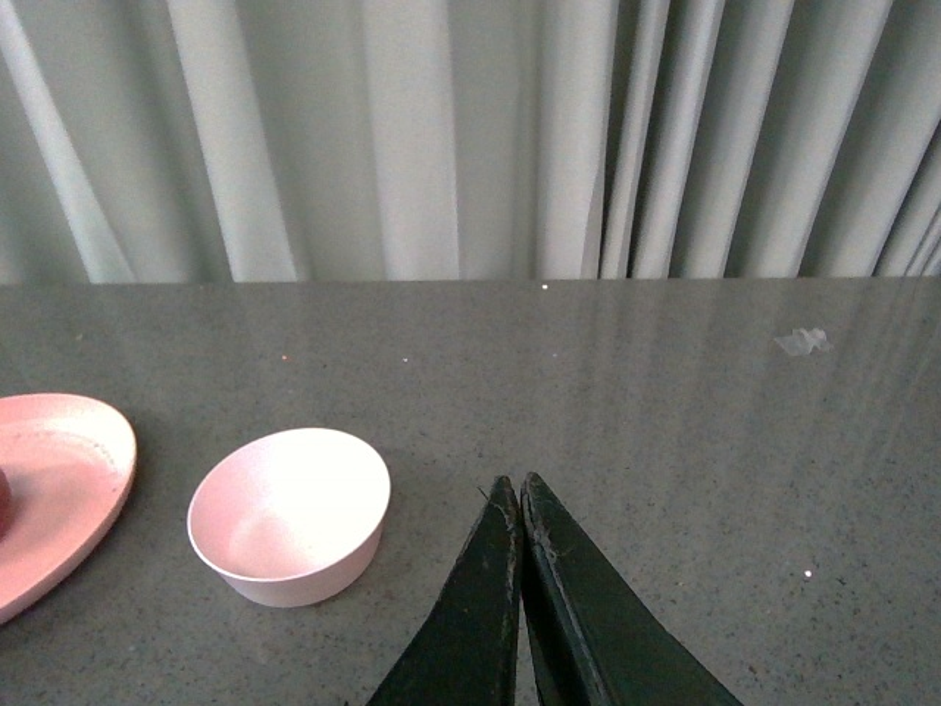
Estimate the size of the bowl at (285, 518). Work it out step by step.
Physical span ~ 12.2 cm
Edges: (230, 585), (359, 439)
Span in pixels = sqrt((359 - 230)**2 + (585 - 439)**2) = 195 px
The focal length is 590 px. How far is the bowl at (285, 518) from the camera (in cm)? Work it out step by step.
Depth = focal length * physical span / span in pixels = 590 * 12.2 / 195 = 36.9 cm
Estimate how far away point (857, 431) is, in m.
0.476
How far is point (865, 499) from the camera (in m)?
0.414
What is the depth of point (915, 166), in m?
0.609
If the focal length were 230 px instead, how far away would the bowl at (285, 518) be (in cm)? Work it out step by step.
Depth = focal length * physical span / span in pixels = 230 * 12.2 / 195 = 14.4 cm
